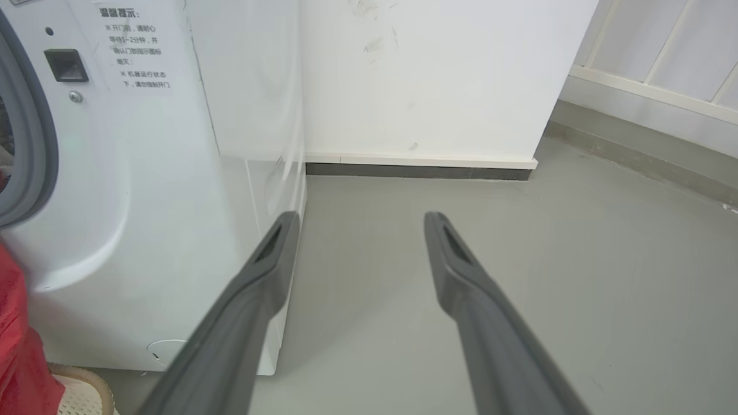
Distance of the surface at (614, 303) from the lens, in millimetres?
Estimated at 685 millimetres.
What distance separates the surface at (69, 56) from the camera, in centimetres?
It's roughly 20.1 centimetres from the lens.
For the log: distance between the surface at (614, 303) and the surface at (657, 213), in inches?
The distance is about 18.0 inches.
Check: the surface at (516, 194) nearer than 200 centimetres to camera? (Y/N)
Y
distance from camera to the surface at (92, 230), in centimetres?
The camera is 30.5 centimetres from the surface at (92, 230).
